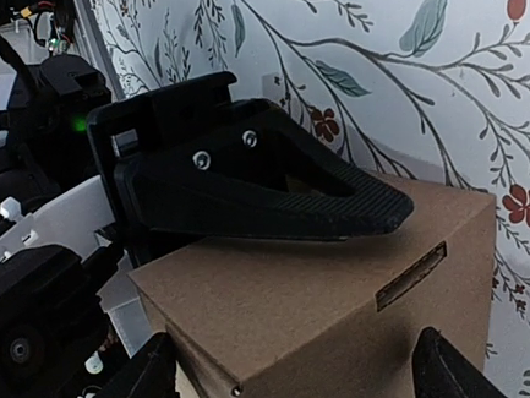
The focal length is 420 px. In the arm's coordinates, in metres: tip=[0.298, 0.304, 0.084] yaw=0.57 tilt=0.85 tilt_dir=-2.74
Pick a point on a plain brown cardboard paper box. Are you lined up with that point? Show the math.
Plain brown cardboard paper box: at (294, 336)
Where the gripper would land if lowered vertically: (294, 353)
Offset right in the image ≈ 0.007 m
Offset up in the image ≈ 0.015 m
Image right, in the arm's axes = (cos(yaw), sin(yaw)) = (cos(0.57), sin(0.57)) = (0.842, 0.540)
Image up, in the arm's axes = (-sin(yaw), cos(yaw)) = (-0.540, 0.842)
Move = offset right * image right + offset up * image up = 0.007 * (0.842, 0.540) + 0.015 * (-0.540, 0.842) = (-0.002, 0.016) m
Target = tip + move = (0.298, 0.304) + (-0.002, 0.016) = (0.296, 0.320) m
Length of the move = sqrt((-0.002)^2 + 0.016^2) = 0.016 m
Lined up (within 0.02 m)? 0.016 < 0.02, so yes
